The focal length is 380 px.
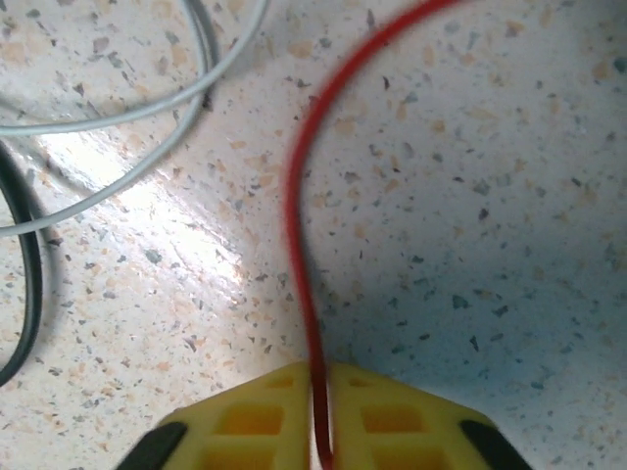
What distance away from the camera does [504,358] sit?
0.301 feet

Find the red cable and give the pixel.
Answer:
(293, 196)

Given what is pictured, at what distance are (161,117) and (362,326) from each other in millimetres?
63

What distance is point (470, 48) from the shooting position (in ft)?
0.228

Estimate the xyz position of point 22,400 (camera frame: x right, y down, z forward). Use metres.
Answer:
(-0.080, 0.044, 0.104)

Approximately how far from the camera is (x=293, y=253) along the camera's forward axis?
0.279 ft

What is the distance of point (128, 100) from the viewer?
7.6 cm

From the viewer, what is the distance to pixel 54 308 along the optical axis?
9.4 cm

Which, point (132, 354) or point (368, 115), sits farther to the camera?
point (132, 354)

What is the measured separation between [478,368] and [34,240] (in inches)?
4.23

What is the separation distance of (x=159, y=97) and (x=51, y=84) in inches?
0.86

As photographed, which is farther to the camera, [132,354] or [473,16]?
[132,354]

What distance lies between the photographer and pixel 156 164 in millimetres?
80

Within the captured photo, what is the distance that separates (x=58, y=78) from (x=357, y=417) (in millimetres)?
86

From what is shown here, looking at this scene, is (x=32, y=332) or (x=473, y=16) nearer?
(x=473, y=16)

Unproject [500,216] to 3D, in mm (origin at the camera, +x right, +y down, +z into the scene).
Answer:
(39, -5, 80)

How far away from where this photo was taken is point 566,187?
7.7 cm

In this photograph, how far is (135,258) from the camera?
88 millimetres
